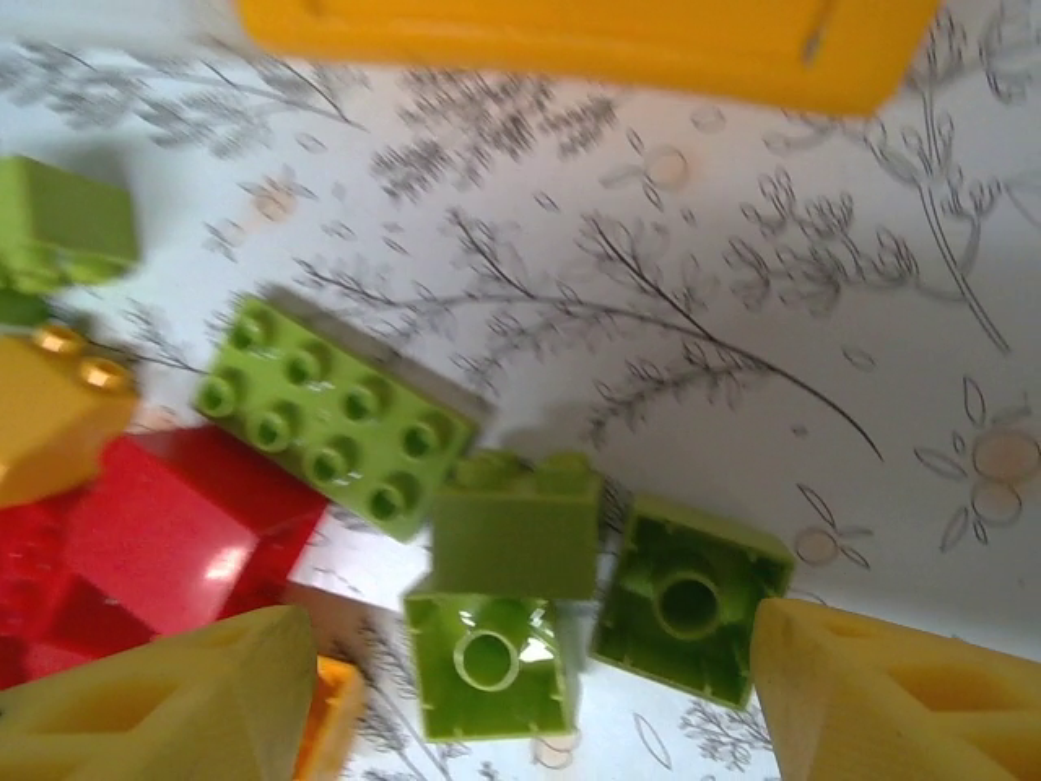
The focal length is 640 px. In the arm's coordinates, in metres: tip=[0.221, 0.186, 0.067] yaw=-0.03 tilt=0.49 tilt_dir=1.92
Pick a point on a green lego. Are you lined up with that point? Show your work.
Green lego: pixel (514, 527)
Going straight down, the gripper lands at: (556, 585)
Offset right in the image ≈ -0.007 m
Offset up in the image ≈ 0.011 m
Image right, in the arm's axes = (cos(yaw), sin(yaw)) = (cos(-0.03), sin(-0.03)) = (1.000, -0.030)
Image up, in the arm's axes = (-sin(yaw), cos(yaw)) = (0.030, 1.000)
Move = offset right × image right + offset up × image up = -0.007 × (1.000, -0.030) + 0.011 × (0.030, 1.000) = (-0.007, 0.011) m
Goal = tip + move = (0.221, 0.186) + (-0.007, 0.011) = (0.214, 0.197) m
Distance to move = √((-0.007)² + 0.011²) = 0.013 m
Lined up (within 0.02 m)? 0.013 < 0.02, so yes
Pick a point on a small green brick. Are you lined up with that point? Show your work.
Small green brick: pixel (493, 674)
Going straight down, the gripper lands at: (556, 585)
Offset right in the image ≈ -0.015 m
Offset up in the image ≈ -0.022 m
Image right, in the arm's axes = (cos(yaw), sin(yaw)) = (cos(-0.03), sin(-0.03)) = (1.000, -0.030)
Image up, in the arm's axes = (-sin(yaw), cos(yaw)) = (0.030, 1.000)
Move = offset right × image right + offset up × image up = -0.015 × (1.000, -0.030) + (-0.022) × (0.030, 1.000) = (-0.016, -0.022) m
Goal = tip + move = (0.221, 0.186) + (-0.016, -0.022) = (0.205, 0.164) m
Distance to move = √((-0.016)² + (-0.022)²) = 0.027 m
Lined up (within 0.02 m)? 0.027 ≥ 0.02, so no
